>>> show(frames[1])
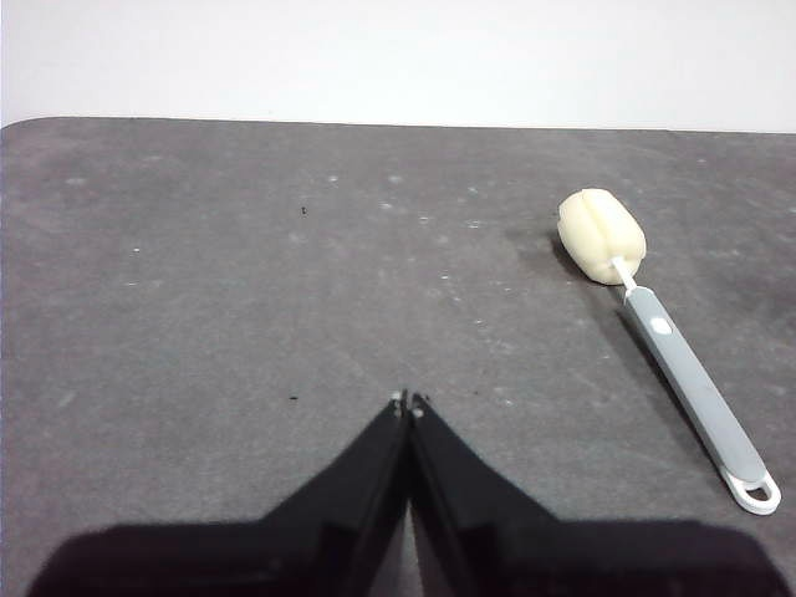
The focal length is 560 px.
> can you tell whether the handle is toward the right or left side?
Right.
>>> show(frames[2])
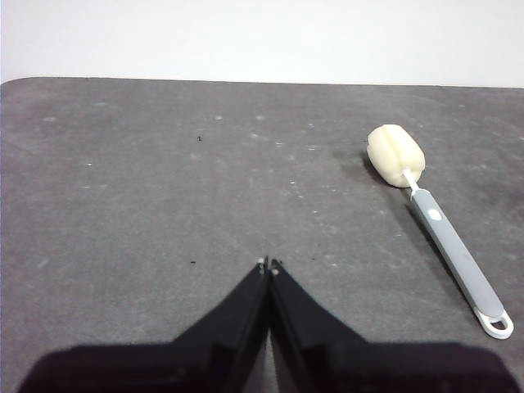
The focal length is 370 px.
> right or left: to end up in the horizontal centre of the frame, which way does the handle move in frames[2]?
Left.
